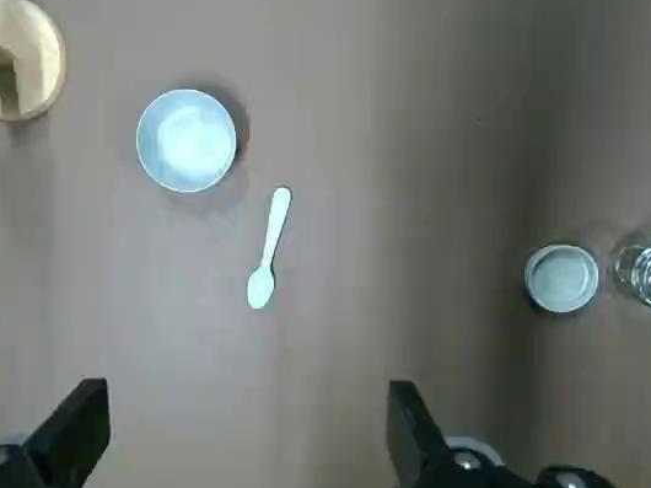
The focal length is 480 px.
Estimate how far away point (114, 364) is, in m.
0.66
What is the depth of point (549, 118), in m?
0.58
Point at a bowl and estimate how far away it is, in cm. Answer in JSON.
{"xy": [188, 138], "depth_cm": 60.0}
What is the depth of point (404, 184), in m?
0.60
